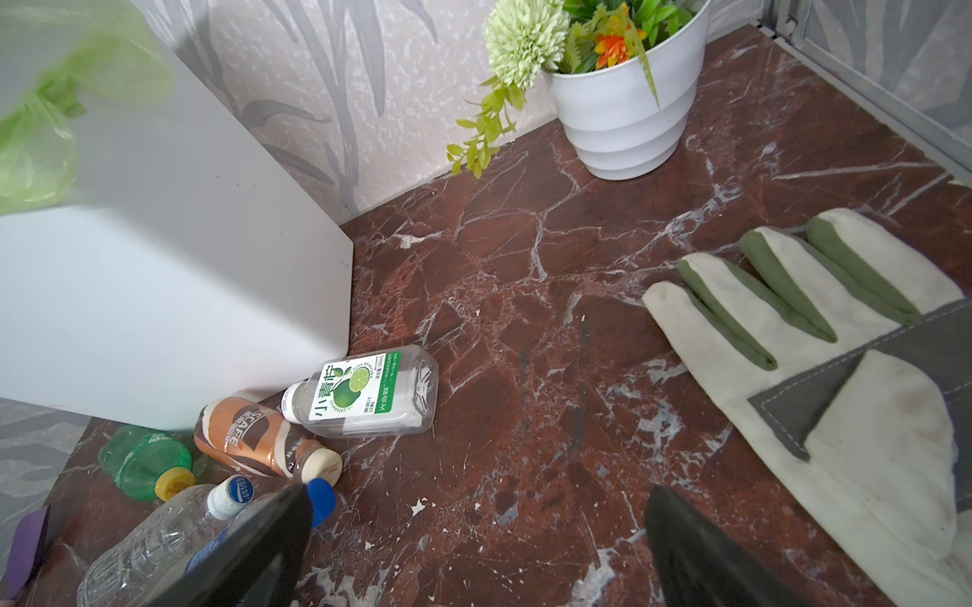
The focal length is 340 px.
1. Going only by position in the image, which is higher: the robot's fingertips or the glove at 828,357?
the glove at 828,357
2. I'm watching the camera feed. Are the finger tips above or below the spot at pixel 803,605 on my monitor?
above
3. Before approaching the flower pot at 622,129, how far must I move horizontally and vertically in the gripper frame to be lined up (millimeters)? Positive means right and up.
(128, 82)
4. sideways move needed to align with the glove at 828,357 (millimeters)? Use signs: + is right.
208
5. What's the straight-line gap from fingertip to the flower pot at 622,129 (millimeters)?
294
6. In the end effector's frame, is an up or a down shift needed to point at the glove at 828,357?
down
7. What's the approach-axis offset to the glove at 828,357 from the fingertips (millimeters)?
101
